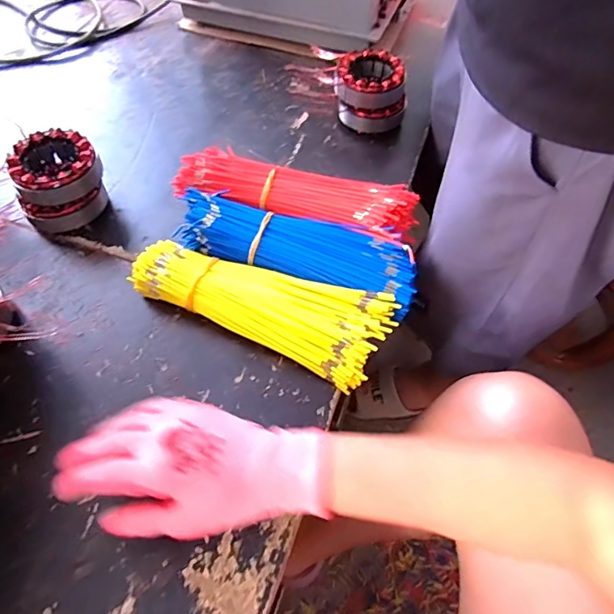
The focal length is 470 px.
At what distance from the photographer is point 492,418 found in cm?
41.3

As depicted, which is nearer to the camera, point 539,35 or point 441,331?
point 539,35

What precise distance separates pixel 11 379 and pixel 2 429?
0.159ft

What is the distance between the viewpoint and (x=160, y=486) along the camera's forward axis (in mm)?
308

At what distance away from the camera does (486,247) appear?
1.336 ft

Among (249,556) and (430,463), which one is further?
(249,556)

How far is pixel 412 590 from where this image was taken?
83.1cm

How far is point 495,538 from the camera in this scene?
0.31 m

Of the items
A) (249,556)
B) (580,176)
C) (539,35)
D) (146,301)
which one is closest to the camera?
(539,35)

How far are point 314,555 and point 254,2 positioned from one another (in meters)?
0.81

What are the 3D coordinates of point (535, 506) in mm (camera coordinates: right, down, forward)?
(140, 122, 296)

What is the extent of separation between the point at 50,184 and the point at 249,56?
0.40 m

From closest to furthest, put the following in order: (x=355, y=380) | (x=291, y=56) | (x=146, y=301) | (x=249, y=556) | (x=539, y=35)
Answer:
(x=539, y=35) < (x=249, y=556) < (x=355, y=380) < (x=146, y=301) < (x=291, y=56)

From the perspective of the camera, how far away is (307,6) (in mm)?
660

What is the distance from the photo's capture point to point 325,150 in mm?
594

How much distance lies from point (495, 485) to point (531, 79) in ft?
0.86

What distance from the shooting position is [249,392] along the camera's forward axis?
424 millimetres

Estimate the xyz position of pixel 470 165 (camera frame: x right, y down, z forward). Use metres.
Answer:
(0.136, -0.119, 0.381)

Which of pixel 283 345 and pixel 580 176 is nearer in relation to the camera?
pixel 580 176

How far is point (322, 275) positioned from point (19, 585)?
33.8 cm

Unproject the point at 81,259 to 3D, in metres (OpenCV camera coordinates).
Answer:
(-0.242, -0.052, 0.500)

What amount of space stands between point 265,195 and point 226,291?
127mm

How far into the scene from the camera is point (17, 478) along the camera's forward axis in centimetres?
39.3
